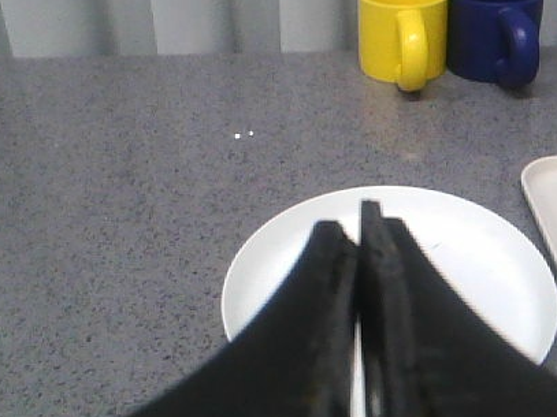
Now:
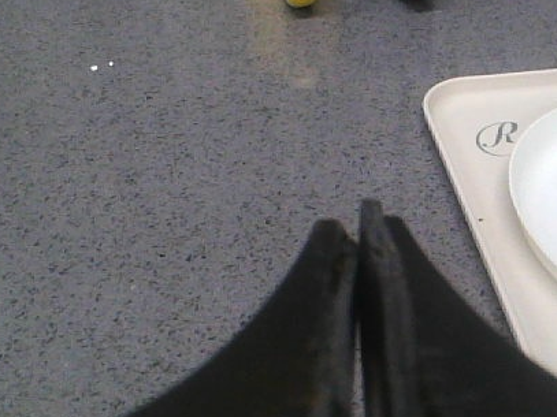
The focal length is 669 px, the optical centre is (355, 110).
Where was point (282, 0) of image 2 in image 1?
[395, 85]
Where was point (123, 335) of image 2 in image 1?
hidden
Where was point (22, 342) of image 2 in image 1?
[184, 347]
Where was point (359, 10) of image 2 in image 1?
[463, 95]
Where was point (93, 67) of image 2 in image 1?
[236, 135]
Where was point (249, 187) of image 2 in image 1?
hidden
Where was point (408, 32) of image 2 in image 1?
[508, 116]
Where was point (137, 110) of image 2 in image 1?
[272, 171]
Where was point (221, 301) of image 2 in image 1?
hidden
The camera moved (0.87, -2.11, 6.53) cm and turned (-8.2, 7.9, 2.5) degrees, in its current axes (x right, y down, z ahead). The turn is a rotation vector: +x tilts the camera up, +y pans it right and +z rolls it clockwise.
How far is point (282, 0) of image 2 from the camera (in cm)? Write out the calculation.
Match in image 1: (395, 85)
Lens distortion: small
With the camera's turn undone = (395, 85) rotated by (8.2, -7.9, -2.5) degrees = (299, -12)
Shift in x = 299 − 282 = 17 px
Pixels from centre = 299 − 355 = -56 px
Depth = (focal length × move right − pixels from centre × move ahead) / shift = (669 × 0.87 − (-56) × 6.53) / 17 = (582.03 − (-365.68)) / 17 = 947.71 / 17 = 55.7 cm
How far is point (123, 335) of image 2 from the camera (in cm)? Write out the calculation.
Match in image 1: hidden, so can't triangulate
Depth by eye ≈ 29.9 cm
